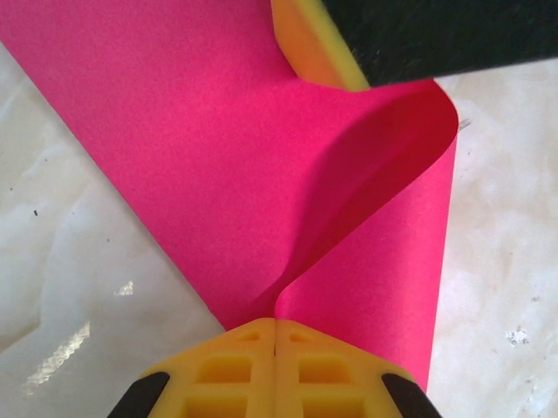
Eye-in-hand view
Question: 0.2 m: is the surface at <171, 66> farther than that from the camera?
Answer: No.

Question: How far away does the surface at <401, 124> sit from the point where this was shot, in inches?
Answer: ~4.3 in.

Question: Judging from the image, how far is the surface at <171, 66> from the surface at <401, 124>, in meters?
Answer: ~0.072 m.

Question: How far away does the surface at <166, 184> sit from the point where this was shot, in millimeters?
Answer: ~94 mm.

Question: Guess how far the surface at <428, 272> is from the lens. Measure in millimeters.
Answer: ~108 mm.

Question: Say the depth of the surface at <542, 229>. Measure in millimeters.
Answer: ~127 mm.

